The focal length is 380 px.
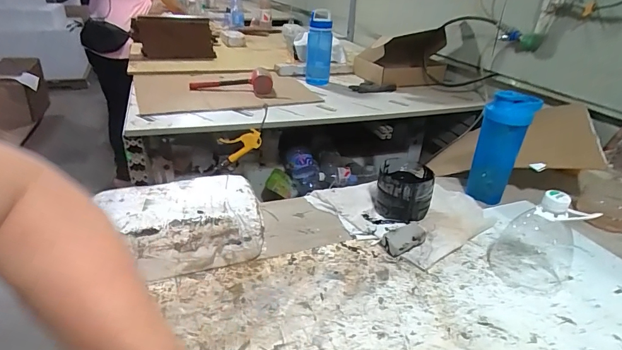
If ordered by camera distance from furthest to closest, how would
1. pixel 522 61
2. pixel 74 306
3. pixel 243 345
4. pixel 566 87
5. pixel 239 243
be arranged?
pixel 522 61, pixel 566 87, pixel 239 243, pixel 243 345, pixel 74 306

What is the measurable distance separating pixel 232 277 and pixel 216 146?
2.694ft

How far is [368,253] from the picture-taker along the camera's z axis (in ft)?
2.064

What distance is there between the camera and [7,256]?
9.81 inches

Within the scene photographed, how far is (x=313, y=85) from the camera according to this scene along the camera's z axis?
5.651 feet

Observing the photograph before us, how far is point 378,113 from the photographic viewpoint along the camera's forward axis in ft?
4.661

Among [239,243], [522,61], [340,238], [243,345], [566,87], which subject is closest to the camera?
[243,345]

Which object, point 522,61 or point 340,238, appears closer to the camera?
point 340,238

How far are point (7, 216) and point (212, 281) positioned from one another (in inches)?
13.10

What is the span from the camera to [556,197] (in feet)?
1.737

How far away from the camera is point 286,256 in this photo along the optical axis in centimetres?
61.1

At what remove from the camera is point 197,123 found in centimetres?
127.6

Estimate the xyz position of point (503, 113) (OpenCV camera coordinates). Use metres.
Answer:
(0.365, -0.117, 0.716)

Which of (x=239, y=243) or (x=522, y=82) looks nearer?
(x=239, y=243)

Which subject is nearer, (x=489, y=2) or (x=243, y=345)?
(x=243, y=345)

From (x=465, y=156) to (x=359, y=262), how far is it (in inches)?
21.47

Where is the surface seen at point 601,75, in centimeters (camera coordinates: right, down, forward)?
(84.6, -28.8, 110.2)

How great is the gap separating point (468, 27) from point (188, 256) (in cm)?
146.8

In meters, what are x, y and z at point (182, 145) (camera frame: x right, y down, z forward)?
(-0.661, -0.153, 1.940)

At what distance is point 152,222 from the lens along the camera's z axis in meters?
0.509

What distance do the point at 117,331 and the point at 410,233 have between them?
48.2 cm

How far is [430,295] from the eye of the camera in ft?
1.827

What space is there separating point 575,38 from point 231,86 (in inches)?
46.91
